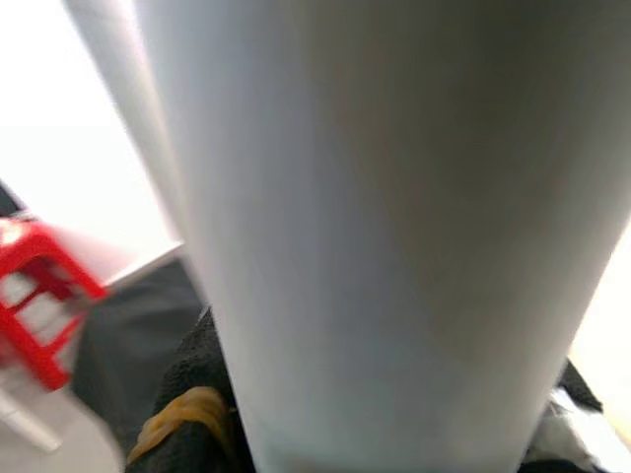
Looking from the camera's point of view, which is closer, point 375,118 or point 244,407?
point 375,118

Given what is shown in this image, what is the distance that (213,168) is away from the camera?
0.153 feet

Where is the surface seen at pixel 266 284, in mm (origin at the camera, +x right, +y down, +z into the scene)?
(-6, 7, 50)

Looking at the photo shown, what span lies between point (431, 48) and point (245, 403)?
0.182 feet

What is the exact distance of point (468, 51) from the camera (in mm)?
35

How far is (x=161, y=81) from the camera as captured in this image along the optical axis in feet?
0.147

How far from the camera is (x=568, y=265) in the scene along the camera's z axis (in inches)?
1.86

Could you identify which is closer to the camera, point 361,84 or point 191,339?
point 361,84

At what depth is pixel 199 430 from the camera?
6.1 cm

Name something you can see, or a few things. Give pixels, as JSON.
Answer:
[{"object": "red stool", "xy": [41, 247]}]

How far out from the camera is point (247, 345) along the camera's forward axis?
5.8 centimetres

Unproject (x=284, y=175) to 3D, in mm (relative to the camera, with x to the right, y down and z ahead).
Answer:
(-3, -6, 43)

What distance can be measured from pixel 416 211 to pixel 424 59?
0.015 meters

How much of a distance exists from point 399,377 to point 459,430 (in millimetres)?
16

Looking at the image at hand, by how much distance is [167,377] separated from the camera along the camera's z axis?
2.53 inches

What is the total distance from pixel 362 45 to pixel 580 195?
0.093 ft

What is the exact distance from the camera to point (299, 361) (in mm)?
55
